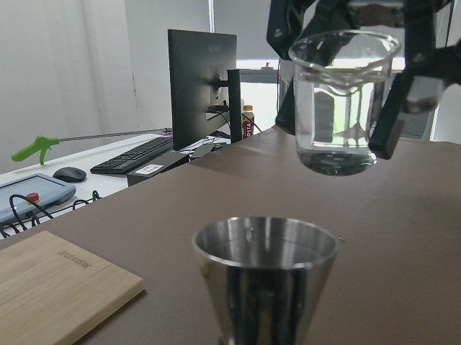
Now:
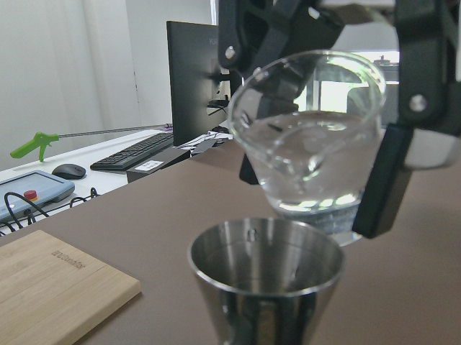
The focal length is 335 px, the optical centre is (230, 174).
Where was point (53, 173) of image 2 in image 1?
[54, 176]
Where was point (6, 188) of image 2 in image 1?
[8, 191]
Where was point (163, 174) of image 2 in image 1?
[164, 177]
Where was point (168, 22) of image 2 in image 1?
[169, 30]
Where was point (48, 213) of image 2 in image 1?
[52, 215]
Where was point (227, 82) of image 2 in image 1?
[226, 88]
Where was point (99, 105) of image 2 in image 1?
[97, 109]
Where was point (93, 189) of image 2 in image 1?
[95, 192]
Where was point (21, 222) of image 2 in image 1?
[25, 223]
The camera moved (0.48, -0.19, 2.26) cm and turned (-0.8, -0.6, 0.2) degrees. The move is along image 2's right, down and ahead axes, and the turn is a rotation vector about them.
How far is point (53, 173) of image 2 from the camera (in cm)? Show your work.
Match in image 1: (54, 176)
Lens distortion: small
Corrected for the turn = (54, 176) rotated by (0.8, 0.6, -0.2) degrees = (58, 172)
Parallax in x = 58 - 53 = 5 px, too small to triangulate
Estimated depth: about 106.3 cm
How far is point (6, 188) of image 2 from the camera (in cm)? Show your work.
Match in image 1: (8, 191)
Lens distortion: small
Corrected for the turn = (8, 191) rotated by (0.8, 0.6, -0.2) degrees = (13, 187)
Parallax in x = 13 - 6 = 7 px, too small to triangulate
Estimated depth: about 93.6 cm
